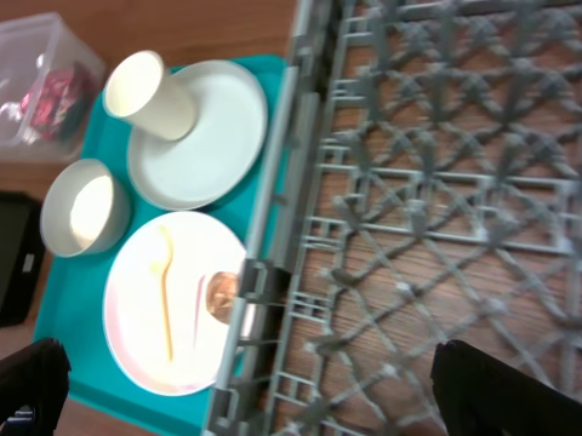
> Quick check: fingertips to the white cup @ column 147, row 98, along the approach axis, how far (millimeters)? Leave out the unit.
357
> What move in the plane normal to the approach direction makes the tool tip face the white cup @ column 147, row 98 head-on (millimeters)? Leave out the unit. Use signs: + is right and up.
-111, 12
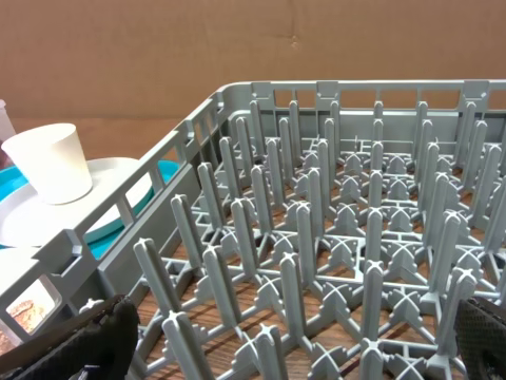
> Quick check: fingertips to the white cup @ column 42, row 149, along the approach axis, how far (millimeters)? Leave out the unit.
298
